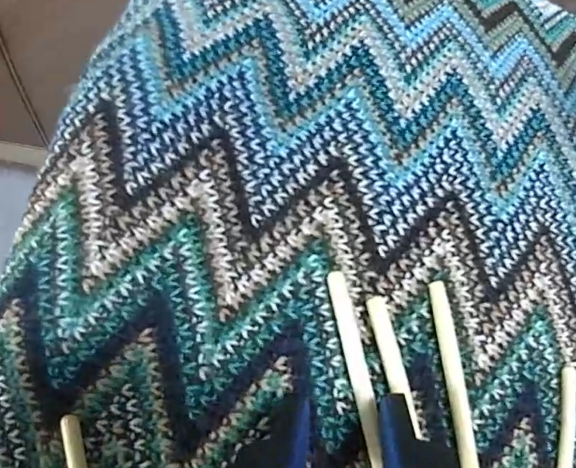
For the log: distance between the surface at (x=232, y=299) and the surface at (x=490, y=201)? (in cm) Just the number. 10.0
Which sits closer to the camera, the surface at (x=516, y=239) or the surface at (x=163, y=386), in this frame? surface at (x=163, y=386)
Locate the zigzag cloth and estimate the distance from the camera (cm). (x=278, y=102), 16.1 centimeters
